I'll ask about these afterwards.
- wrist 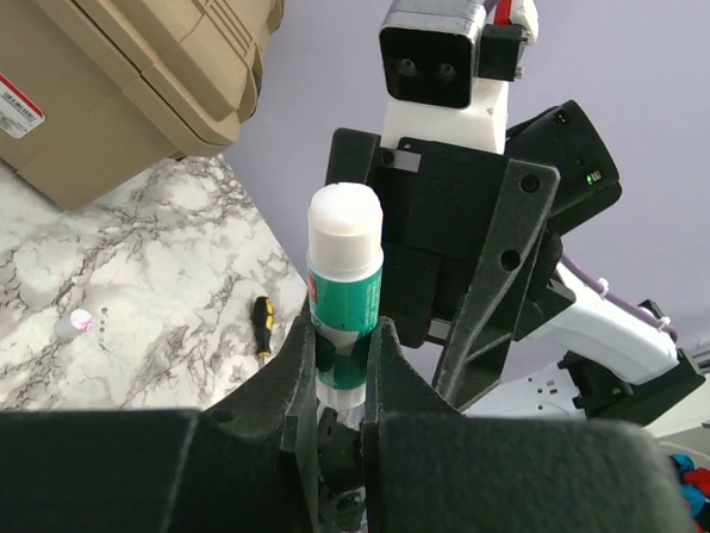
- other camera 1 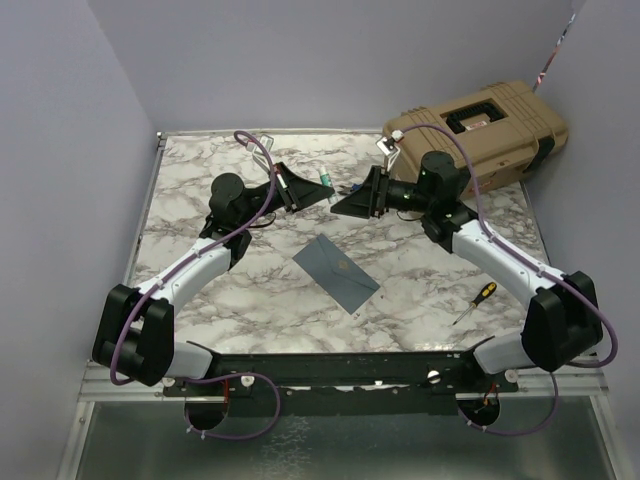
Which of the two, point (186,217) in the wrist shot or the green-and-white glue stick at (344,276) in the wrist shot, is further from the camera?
point (186,217) in the wrist shot
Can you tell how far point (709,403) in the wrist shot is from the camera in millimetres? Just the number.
826
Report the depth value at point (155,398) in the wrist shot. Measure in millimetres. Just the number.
444
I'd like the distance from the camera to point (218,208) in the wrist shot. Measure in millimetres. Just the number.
682
